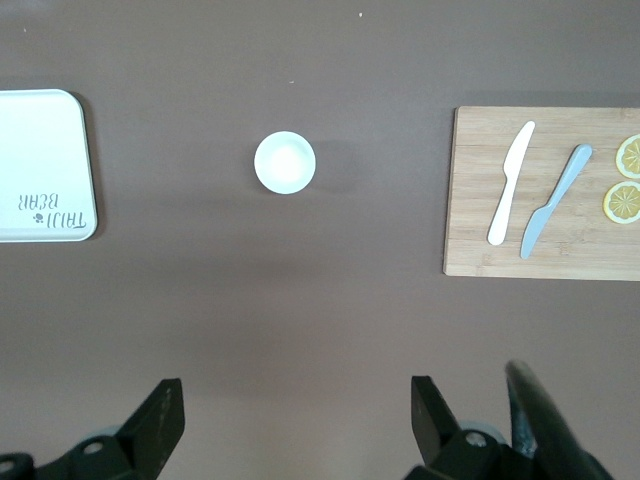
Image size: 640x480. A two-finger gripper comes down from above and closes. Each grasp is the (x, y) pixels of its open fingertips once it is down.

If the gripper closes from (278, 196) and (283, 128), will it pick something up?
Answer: Yes

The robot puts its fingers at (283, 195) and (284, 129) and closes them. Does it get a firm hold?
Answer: Yes

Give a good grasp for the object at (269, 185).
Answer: [[286, 196], [291, 129]]

